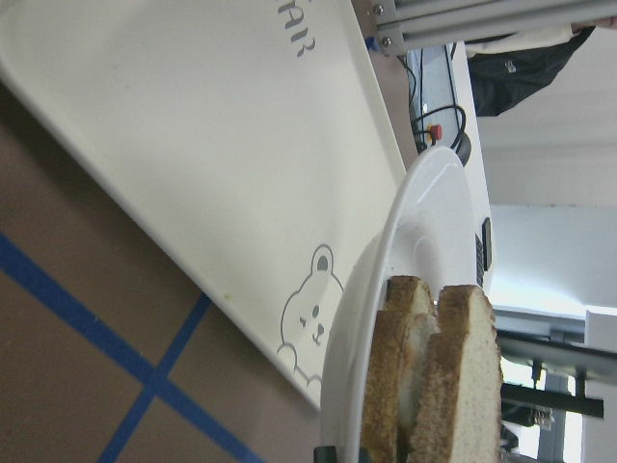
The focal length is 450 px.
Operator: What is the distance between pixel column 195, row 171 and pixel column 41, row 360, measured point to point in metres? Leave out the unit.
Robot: 0.108
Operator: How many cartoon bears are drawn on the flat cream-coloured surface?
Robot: There is one cartoon bear.
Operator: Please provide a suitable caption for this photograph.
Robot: Sliced bread on a white plate beside a bear-decorated tray.
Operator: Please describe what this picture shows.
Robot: A white plate holding slices of bread is seen at close range above a cream-coloured tray decorated with a cartoon bear, which rests on a brown surface with blue lines.
